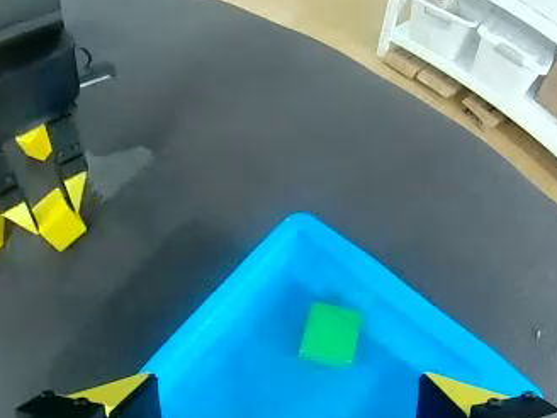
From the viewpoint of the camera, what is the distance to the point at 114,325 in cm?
22.2

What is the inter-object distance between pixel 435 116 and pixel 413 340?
22.2 centimetres

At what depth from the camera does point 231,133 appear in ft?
0.996

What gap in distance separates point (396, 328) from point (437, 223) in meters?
0.105

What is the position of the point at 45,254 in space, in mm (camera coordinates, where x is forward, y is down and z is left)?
(252, 31, 195)

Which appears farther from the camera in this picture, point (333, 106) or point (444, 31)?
point (444, 31)

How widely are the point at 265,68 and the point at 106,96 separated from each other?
172mm

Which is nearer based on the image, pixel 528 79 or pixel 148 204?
pixel 148 204

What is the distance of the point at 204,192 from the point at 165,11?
32.3 centimetres

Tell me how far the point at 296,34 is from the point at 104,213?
0.281m

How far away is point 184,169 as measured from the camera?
0.940 ft

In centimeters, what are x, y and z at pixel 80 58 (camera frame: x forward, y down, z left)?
(38.5, -20.1, 25.5)

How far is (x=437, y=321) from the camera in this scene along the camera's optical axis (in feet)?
0.504

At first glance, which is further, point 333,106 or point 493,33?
point 493,33

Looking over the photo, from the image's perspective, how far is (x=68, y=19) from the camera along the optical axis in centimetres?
45.3

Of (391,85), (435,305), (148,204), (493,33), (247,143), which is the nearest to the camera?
(435,305)

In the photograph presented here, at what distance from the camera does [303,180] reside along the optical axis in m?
0.276

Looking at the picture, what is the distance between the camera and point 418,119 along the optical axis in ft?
1.016

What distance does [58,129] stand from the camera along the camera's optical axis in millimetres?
208

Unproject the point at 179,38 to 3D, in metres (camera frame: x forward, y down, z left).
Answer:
(0.389, -0.208, 0.121)

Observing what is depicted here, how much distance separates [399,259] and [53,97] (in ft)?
0.797

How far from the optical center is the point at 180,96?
1.092 ft

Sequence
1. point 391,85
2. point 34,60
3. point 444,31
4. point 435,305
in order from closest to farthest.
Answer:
point 34,60 → point 435,305 → point 391,85 → point 444,31
